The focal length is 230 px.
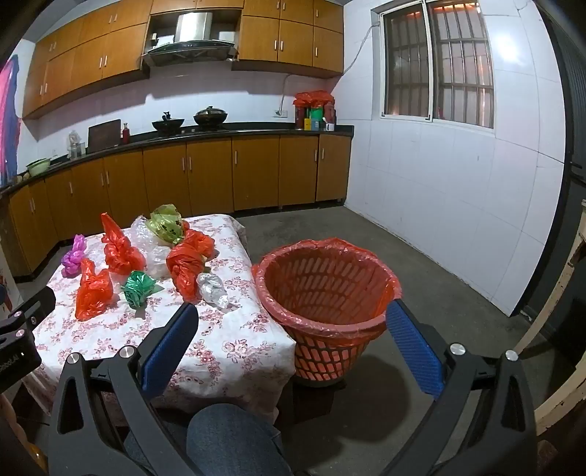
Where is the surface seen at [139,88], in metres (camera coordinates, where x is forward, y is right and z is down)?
(1.508, -1.550, -1.511)

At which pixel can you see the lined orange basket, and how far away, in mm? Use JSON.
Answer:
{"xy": [278, 307], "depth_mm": 346}

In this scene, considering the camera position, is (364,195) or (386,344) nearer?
(386,344)

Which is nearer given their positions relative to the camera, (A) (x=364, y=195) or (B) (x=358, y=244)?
(B) (x=358, y=244)

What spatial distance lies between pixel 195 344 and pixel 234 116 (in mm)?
2347

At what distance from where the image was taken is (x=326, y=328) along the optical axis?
310mm

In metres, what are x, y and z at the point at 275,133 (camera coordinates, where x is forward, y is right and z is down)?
(1.801, -0.145, -0.897)

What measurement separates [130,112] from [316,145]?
195.5 cm

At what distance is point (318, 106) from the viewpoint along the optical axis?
2107 mm

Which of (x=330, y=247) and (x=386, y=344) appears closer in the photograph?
(x=330, y=247)

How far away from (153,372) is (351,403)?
0.748 m

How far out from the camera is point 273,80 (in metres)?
2.035

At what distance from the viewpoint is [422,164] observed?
4.574 ft

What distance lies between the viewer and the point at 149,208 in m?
1.627

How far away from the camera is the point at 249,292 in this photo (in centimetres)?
38.4

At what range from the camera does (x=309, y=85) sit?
7.201 ft

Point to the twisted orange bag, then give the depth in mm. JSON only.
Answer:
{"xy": [187, 268], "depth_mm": 361}

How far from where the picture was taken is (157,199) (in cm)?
163.0

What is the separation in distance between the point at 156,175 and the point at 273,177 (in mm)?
1018
